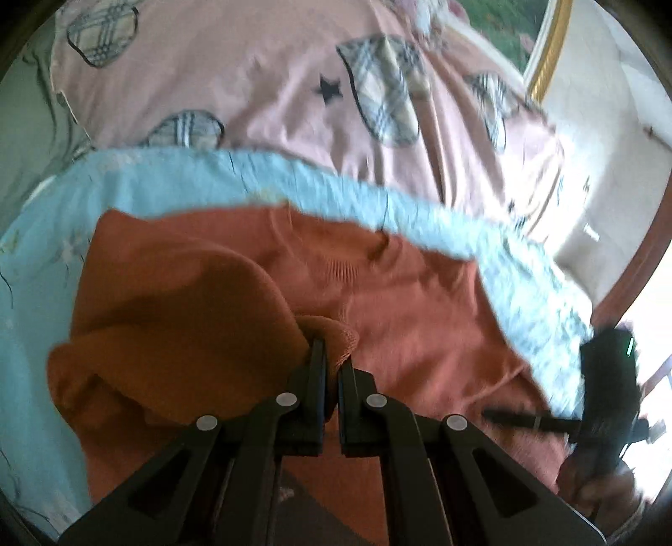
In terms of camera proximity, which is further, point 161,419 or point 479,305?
point 479,305

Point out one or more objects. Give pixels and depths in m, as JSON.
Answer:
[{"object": "black star", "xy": [328, 90], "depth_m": 0.310}, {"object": "light blue blanket", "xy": [177, 177], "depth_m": 0.295}, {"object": "rust-orange knit sweater", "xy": [399, 303], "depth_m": 0.296}]

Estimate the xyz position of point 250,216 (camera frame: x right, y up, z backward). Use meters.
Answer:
(-0.095, 0.078, -0.291)

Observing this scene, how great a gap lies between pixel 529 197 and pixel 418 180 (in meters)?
0.41

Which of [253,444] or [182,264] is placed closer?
[253,444]

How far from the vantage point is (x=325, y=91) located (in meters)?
0.31

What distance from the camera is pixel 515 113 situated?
0.41 metres

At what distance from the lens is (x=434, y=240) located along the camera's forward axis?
1.464 feet

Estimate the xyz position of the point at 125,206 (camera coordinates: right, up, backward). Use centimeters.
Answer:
(-25.4, 9.3, -23.6)

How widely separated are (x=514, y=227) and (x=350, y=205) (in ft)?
1.76

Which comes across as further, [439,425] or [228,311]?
[228,311]

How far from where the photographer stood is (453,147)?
0.43 meters

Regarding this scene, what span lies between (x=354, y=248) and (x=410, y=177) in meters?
0.24

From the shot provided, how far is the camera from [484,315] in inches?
13.12

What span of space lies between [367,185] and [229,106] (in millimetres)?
275

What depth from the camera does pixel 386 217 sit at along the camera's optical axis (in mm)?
429

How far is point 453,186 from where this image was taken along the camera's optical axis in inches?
19.16

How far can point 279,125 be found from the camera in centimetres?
34.4
